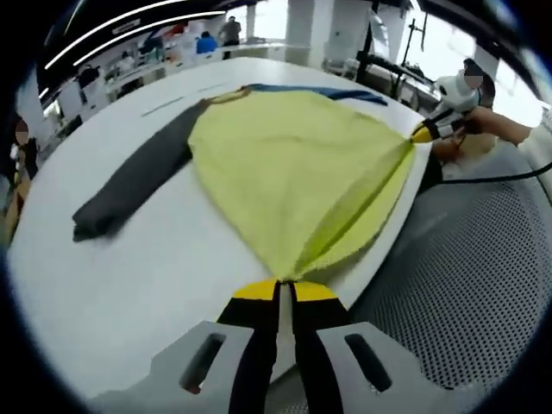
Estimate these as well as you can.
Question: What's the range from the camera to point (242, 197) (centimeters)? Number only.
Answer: 18.5

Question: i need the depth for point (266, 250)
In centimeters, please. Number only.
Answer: 15.3

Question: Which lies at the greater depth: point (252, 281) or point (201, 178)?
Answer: point (201, 178)

